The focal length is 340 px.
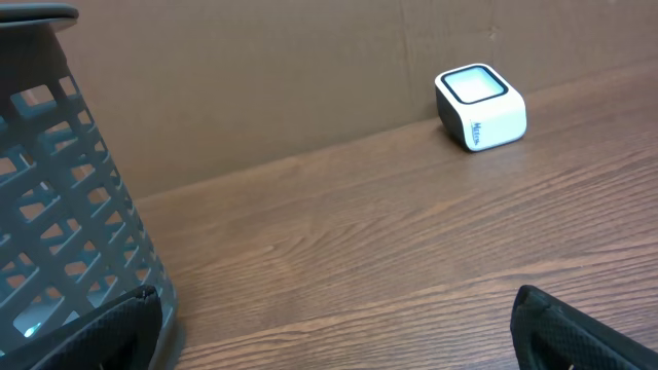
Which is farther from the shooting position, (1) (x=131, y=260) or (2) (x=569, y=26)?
(2) (x=569, y=26)

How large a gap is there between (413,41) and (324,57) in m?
0.153

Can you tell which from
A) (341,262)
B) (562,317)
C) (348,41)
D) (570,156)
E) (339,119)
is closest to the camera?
(562,317)

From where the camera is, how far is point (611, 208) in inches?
12.67

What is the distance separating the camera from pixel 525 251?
0.998 ft

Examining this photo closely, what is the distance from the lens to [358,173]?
0.511 metres

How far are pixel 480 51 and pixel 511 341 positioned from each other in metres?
0.595

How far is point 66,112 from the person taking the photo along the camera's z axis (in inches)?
8.17

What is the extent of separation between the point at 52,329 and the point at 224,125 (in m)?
0.486

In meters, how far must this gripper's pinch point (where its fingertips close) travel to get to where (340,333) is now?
0.207

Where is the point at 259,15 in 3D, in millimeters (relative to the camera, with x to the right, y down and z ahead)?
(-114, -274, 534)

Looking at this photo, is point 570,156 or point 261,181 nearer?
point 570,156

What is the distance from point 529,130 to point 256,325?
45.8 centimetres

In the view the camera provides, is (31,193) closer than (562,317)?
No

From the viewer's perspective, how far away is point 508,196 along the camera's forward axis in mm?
375

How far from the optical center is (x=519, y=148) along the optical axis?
454mm

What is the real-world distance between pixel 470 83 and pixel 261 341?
0.440 m

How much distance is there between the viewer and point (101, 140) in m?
0.240

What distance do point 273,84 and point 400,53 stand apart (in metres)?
0.224

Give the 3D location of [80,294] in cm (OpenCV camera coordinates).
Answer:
(-14.7, 6.4, 19.4)

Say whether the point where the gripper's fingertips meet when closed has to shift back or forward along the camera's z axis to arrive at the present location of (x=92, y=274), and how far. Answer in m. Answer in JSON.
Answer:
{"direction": "forward", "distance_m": 0.110}

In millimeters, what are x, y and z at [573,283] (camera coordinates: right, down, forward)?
(195, 78, 265)

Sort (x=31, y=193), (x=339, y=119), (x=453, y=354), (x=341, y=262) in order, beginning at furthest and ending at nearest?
(x=339, y=119)
(x=341, y=262)
(x=453, y=354)
(x=31, y=193)

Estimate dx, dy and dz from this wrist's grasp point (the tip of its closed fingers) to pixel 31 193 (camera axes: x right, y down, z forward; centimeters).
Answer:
(-16.3, -3.0, 8.5)

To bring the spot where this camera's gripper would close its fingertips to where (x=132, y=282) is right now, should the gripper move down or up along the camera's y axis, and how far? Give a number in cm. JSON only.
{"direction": "down", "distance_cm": 3.6}

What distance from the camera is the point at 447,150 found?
49.9 cm

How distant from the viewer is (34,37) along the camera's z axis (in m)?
0.185
